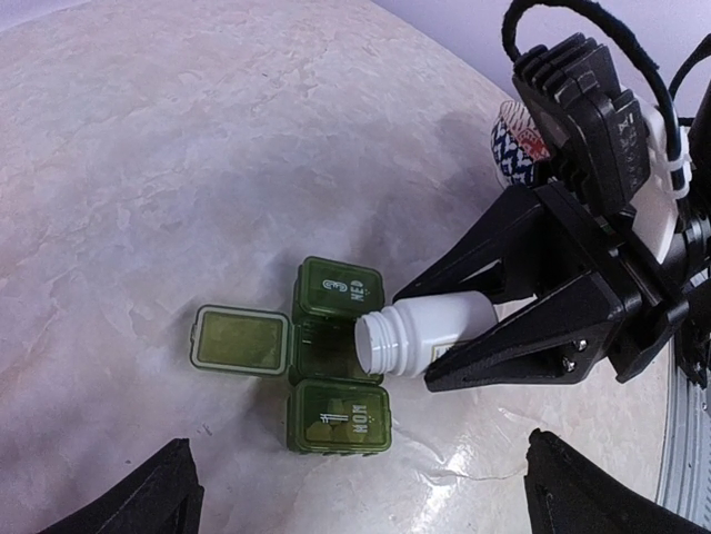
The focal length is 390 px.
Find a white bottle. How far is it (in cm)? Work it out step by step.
Location: (401, 338)
Edges: (359, 358), (491, 302)
Size in pixels = sqrt((491 - 359)^2 + (358 - 302)^2) = 143 px
Physical size: about 5.9 cm
Depth = focal length * physical size / size in pixels = 390 * 5.9 / 143 = 16.1 cm
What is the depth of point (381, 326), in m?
0.150
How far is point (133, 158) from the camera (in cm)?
20.3
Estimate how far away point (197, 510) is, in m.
0.091
